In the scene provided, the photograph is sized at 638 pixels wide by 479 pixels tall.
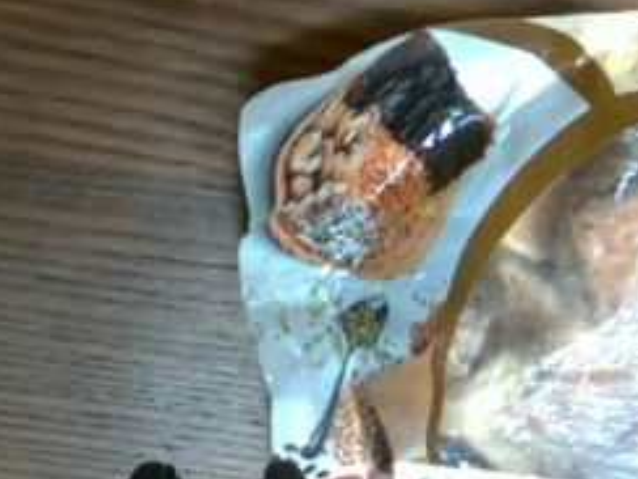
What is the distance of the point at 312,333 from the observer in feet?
0.479

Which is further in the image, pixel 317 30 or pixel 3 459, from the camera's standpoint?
pixel 3 459

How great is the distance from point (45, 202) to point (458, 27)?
0.247 ft

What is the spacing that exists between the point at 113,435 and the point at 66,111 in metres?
0.069

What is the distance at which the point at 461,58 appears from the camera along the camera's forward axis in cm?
12.8

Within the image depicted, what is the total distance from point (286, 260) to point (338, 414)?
30mm

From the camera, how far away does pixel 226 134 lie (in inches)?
5.66

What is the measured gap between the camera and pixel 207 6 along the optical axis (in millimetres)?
134

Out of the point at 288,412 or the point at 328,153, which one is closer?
the point at 328,153

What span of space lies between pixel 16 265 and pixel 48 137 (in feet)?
0.086

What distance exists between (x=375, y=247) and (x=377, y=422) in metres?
0.032

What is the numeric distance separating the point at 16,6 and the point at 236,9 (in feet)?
0.117

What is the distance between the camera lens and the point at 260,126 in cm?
13.8

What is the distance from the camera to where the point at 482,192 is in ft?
0.441

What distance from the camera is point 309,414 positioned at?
151 millimetres

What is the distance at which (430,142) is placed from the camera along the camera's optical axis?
0.131 m

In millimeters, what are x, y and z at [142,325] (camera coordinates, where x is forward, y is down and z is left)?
(159, 16, 34)

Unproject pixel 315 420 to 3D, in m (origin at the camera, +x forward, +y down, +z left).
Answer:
(0.151, 0.031, 0.001)

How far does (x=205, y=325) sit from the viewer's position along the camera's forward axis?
0.526ft

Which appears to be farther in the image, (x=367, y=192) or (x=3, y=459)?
(x=3, y=459)

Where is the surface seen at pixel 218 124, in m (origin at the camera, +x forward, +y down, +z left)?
(0.143, -0.020, 0.017)
